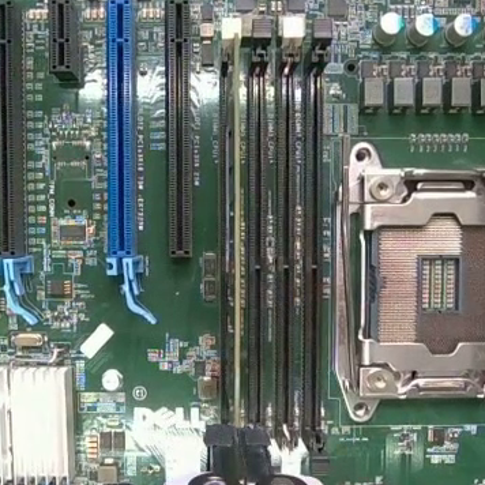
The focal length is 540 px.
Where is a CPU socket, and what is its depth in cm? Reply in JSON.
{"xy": [437, 271], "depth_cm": 19.7}
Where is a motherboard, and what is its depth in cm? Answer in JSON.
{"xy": [230, 184], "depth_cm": 19.6}
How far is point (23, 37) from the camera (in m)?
0.195
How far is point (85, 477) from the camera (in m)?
0.202
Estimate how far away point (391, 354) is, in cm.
19.6
